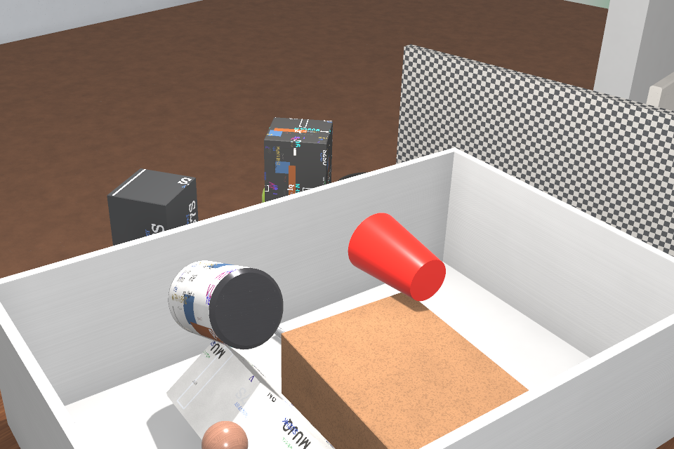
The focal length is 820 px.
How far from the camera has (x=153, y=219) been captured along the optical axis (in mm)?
862

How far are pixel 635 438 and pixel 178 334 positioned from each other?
19.25 inches

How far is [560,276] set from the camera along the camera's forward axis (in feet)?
3.169

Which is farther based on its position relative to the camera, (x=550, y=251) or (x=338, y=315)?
(x=550, y=251)

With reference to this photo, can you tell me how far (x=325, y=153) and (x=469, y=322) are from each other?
277mm

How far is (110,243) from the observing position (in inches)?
98.69

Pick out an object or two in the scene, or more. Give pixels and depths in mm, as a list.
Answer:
- can (227,303): 725 mm

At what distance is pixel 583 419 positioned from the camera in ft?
2.332

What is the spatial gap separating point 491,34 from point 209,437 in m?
4.256

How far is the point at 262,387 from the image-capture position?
0.747 metres

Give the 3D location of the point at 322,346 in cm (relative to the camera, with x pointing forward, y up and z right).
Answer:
(81.5, -12.1, -1.4)

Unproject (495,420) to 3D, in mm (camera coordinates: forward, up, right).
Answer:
(621, -149, 120)

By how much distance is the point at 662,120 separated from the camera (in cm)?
119.9

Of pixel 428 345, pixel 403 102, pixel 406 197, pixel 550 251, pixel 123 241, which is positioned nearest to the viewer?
pixel 428 345

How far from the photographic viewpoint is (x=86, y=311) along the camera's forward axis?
2.729 feet

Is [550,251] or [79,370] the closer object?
[79,370]

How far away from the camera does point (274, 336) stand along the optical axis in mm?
981

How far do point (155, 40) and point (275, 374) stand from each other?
3.741 m
